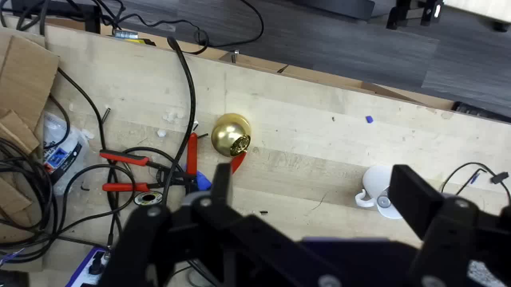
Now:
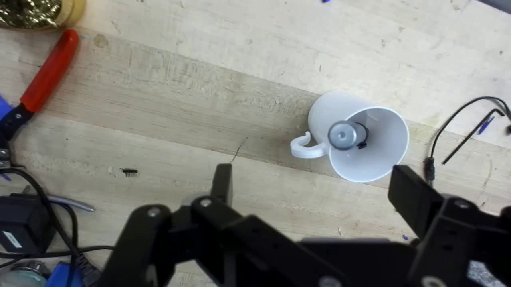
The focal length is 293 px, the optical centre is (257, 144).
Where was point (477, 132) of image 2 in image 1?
[470, 182]
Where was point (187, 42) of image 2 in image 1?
[297, 147]
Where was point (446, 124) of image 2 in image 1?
[448, 179]
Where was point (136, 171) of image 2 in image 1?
[267, 212]
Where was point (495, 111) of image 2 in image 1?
[480, 170]
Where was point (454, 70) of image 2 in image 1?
[449, 149]
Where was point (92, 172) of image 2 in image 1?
[244, 213]
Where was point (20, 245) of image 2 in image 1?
hidden
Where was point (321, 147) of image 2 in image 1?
[372, 201]
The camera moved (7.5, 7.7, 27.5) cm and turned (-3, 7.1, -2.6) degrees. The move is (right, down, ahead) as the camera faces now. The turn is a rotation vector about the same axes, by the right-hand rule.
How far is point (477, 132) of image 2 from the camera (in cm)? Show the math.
Same point in image 1: (470, 182)
Lens distortion: small
Without the rotation = (470, 182) rotated by (3, -7.1, 2.6) degrees = (416, 172)
Parallax in x = 416 - 477 = -61 px
Pixels from centre = 416 - 257 = 159 px
Depth = (focal length * move right - pixels from centre * move ahead) / parallax = (293 * 7.5 - 159 * 27.5) / (-61) = (2197.5 - 4372.5) / (-61) = -2175 / (-61) = 35.7 cm
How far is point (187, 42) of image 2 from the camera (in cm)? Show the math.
Same point in image 1: (297, 147)
Lens distortion: small
Without the rotation = (297, 147) rotated by (3, -7.1, 2.6) degrees = (261, 133)
Parallax in y = 133 - 42 = 91 px
Pixels from centre = 133 - 144 = -11 px
Depth = (focal length * move down - pixels from centre * move ahead) / parallax = (293 * 7.7 - (-11) * 27.5) / 91 = (2256.1 - (-302.5)) / 91 = 2558.6 / 91 = 28.1 cm
